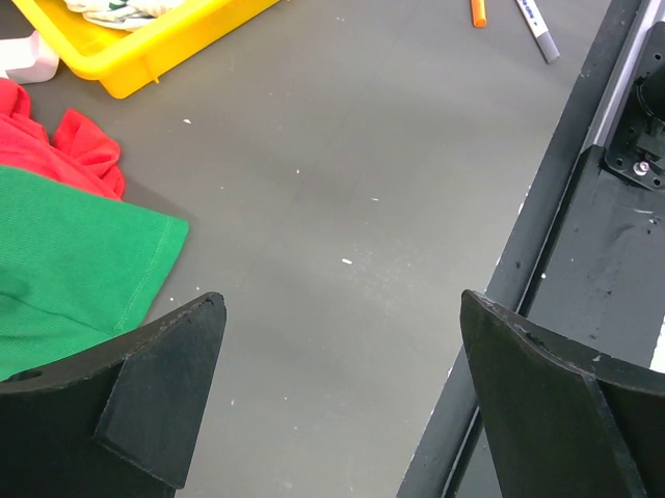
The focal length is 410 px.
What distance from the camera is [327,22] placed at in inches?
15.63

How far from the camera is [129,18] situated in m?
0.354

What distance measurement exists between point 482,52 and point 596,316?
27.9cm

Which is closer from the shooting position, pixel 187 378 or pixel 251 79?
pixel 187 378

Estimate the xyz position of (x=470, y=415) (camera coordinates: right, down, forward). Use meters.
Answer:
(0.109, 0.137, 0.333)

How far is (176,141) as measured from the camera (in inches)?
13.79

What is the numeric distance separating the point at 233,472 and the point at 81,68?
0.314 metres

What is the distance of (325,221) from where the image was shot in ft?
1.147

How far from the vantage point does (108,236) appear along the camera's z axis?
275 mm

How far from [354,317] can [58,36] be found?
306 mm

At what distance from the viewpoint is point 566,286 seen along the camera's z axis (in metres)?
0.358

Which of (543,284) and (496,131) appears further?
(496,131)

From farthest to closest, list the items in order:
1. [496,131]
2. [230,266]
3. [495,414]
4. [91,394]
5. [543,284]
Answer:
[496,131] → [543,284] → [230,266] → [495,414] → [91,394]

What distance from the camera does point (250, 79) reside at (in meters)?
0.372

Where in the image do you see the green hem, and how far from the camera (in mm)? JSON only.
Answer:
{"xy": [73, 260], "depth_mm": 261}

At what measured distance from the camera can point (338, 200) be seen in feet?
1.165

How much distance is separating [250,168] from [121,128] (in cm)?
11.7

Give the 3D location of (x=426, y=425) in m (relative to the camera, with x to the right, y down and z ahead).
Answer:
(0.071, 0.141, 0.323)

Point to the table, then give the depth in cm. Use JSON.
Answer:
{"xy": [343, 301], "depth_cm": 33.5}
